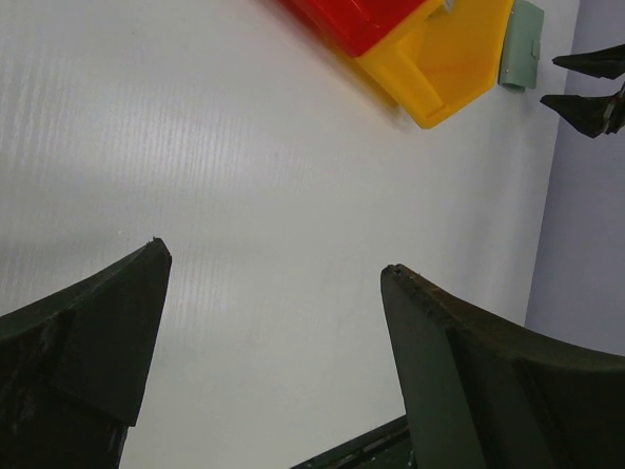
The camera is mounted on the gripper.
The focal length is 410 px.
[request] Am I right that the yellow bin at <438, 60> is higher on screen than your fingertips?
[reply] Yes
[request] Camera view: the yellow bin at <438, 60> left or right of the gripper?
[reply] Right
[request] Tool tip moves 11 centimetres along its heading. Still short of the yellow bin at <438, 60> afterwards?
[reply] Yes
